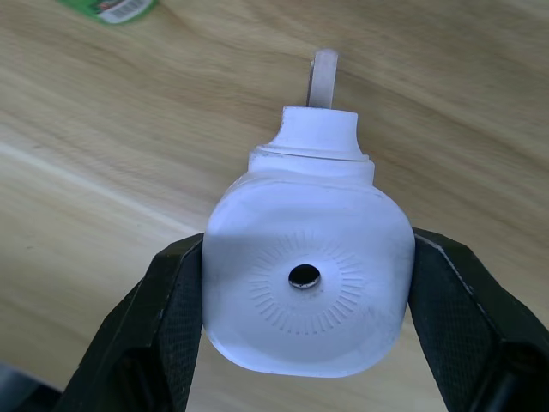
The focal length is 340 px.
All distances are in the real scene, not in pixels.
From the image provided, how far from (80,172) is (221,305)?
0.307 ft

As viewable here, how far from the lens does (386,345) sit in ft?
0.297

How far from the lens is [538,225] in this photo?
0.393 ft

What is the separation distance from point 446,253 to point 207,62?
0.103m

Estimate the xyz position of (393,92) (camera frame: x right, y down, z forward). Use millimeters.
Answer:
(41, -41, 116)

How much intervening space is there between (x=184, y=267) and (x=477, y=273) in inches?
2.54

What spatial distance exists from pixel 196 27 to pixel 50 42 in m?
0.060

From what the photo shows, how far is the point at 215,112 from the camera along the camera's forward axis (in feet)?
0.413

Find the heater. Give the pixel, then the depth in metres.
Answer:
(304, 279), 0.090 metres

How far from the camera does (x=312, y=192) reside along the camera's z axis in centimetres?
8.2

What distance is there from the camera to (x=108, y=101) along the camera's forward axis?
0.428 feet

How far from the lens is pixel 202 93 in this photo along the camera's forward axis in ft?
0.410

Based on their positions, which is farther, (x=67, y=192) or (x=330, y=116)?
(x=67, y=192)

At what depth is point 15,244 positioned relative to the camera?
0.504 ft

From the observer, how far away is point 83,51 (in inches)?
5.02

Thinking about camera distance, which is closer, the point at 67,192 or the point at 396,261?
the point at 396,261

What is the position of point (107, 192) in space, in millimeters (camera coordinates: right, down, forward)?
(-70, -7, 139)

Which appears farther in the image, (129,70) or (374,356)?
(129,70)
